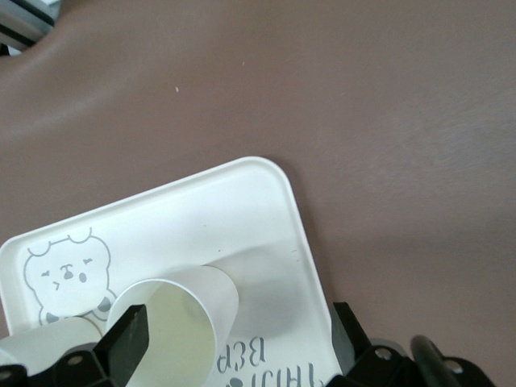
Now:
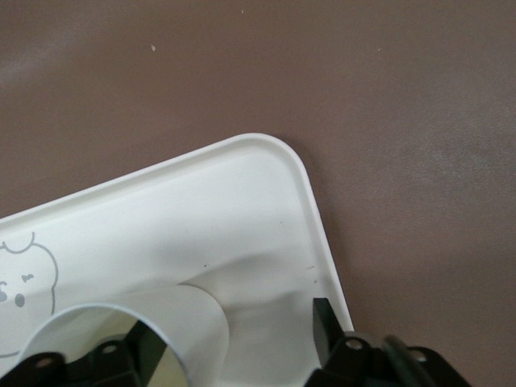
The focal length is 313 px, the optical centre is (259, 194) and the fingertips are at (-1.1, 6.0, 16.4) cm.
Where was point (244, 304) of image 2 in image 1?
[248, 277]
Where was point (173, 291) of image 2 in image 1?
[199, 270]
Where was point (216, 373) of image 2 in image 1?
[230, 325]
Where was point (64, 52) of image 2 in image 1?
[111, 92]
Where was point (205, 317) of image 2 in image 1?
[223, 288]
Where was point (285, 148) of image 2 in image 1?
[275, 168]
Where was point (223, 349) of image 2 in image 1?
[235, 311]
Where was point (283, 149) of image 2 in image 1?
[274, 168]
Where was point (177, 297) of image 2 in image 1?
[202, 274]
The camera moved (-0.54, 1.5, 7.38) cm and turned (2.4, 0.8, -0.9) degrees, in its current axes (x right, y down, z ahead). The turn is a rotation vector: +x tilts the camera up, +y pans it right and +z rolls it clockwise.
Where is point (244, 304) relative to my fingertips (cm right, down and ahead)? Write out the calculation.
Match in image 1: (248, 277)
Lens distortion: small
Corrected for the turn = (248, 277) rotated by (-2.4, -0.8, 0.9) degrees = (242, 291)
Disparity in y = 291 − 304 = -13 px
Pixels from centre = 291 − 194 = 97 px
Depth = (focal length × move down − pixels from centre × move ahead) ÷ disparity = (313 × 1.5 − 97 × 7.38) ÷ (-13) = (469.5 − 715.86) ÷ (-13) = -246.36 ÷ (-13) = 19.0 cm
Right of the camera = (x − centre x) × depth ÷ focal length = (244 − 259) × 19.0 ÷ 313 = -0.9 cm
Down from the camera = (y − centre y) × depth ÷ focal length = (304 − 194) × 19.0 ÷ 313 = 6.7 cm
From the fingertips = (right, down, depth) − fingertips = (-0.9, 6.7, 19.0) − (-1.1, 6.0, 16.4) = (0.2, 0.7, 2.6) cm
If I closed now, would that point be between the fingertips? no
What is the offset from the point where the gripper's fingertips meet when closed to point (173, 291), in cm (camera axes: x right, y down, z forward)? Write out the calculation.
Match in image 1: (199, 270)
Lens distortion: small
Corrected for the turn = (199, 270) rotated by (-2.4, -0.8, 0.9) degrees = (192, 283)
Disparity in x = 192 − 173 = 19 px
Pixels from centre = 192 − 259 = -67 px
Depth = (focal length × move right − pixels from centre × move ahead) ÷ disparity = (313 × (-0.54) − (-67) × 7.38) ÷ 19 = (-169.02 − (-494.46)) ÷ 19 = 325.44 ÷ 19 = 17.1 cm
Right of the camera = (x − centre x) × depth ÷ focal length = (173 − 259) × 17.1 ÷ 313 = -4.7 cm
Down from the camera = (y − centre y) × depth ÷ focal length = (291 − 194) × 17.1 ÷ 313 = 5.3 cm
From the fingertips = (right, down, depth) − fingertips = (-4.7, 5.3, 17.1) − (-1.1, 6.0, 16.4) = (-3.6, -0.7, 0.7) cm
If I closed now, would that point be between the fingertips? maybe
